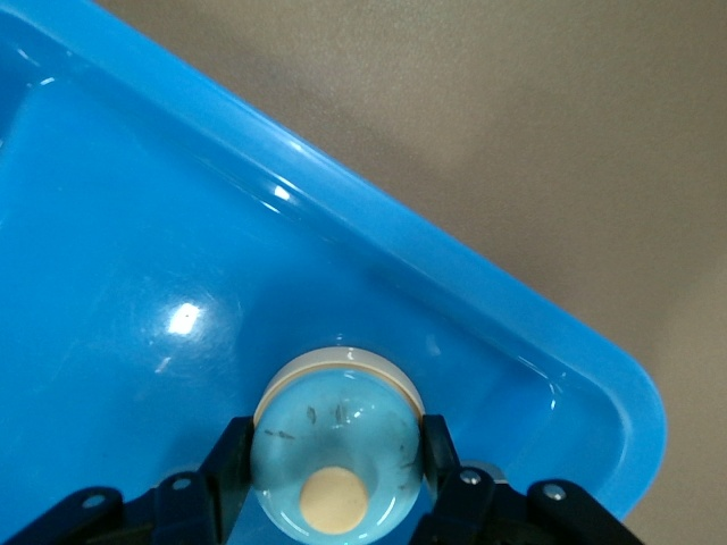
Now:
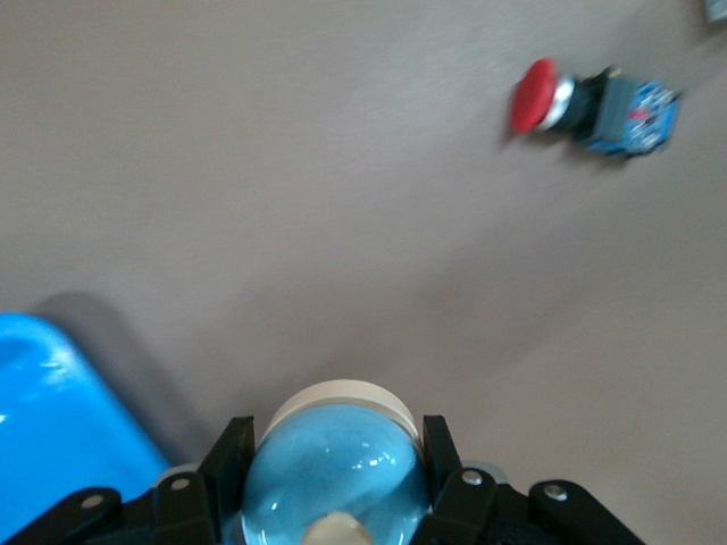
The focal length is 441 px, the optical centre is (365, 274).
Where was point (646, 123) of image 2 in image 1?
out of view
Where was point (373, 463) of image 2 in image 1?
moved
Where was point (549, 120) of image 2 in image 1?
out of view
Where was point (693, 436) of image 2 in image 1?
out of view
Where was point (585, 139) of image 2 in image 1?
out of view
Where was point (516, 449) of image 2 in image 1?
out of view
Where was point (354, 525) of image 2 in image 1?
moved
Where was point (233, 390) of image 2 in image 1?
[408, 36]
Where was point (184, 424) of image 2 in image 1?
[346, 141]
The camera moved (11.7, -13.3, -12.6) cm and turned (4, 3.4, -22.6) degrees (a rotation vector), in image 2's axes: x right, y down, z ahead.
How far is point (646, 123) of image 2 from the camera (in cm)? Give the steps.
Same point in image 1: out of view, so can't triangulate
Depth ≈ 23.1 cm
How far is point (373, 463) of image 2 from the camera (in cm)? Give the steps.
Same point in image 1: it moved, so can't triangulate
Depth ≈ 12.5 cm
